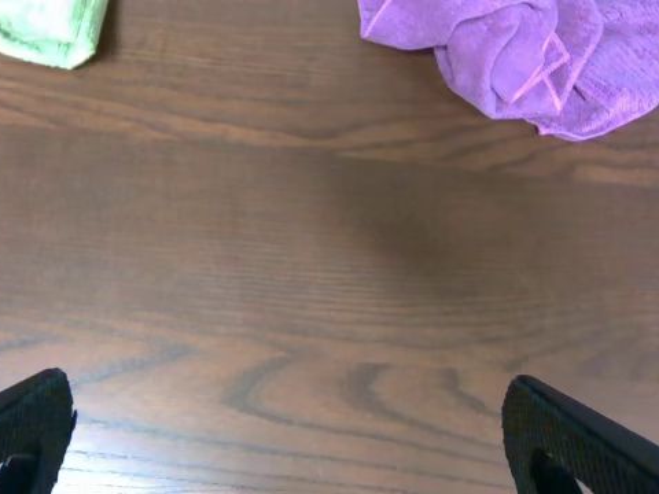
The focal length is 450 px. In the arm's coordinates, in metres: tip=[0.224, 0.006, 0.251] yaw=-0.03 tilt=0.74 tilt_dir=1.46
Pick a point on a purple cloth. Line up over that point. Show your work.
Purple cloth: at (534, 62)
Spot straight below the gripper: (258, 393)
Error right in the picture ≈ 0.239 m
Error up in the picture ≈ 0.282 m
Picture right, in the arm's axes = (cos(yaw), sin(yaw)) = (cos(-0.03), sin(-0.03)) = (1.000, -0.030)
Picture up, in the arm's axes = (-sin(yaw), cos(yaw)) = (0.030, 1.000)
Move = error right × picture right + error up × picture up = 0.239 × (1.000, -0.030) + 0.282 × (0.030, 1.000) = (0.247, 0.275) m
Target = tip + move = (0.224, 0.006) + (0.247, 0.275) = (0.471, 0.281) m
Distance to move = √(0.247² + 0.275²) = 0.370 m
Lined up before the move (within 0.02 m)? 0.370 ≥ 0.02, so no
